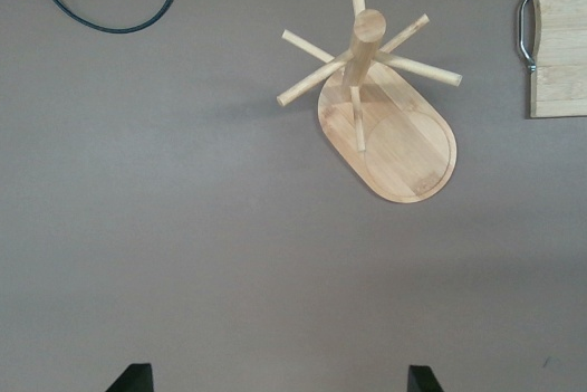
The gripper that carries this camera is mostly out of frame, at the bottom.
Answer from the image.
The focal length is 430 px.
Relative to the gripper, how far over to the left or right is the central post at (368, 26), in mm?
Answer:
It's 56 millimetres to the right.
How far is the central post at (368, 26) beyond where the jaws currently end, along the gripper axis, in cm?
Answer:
Around 17.5 centimetres to go.
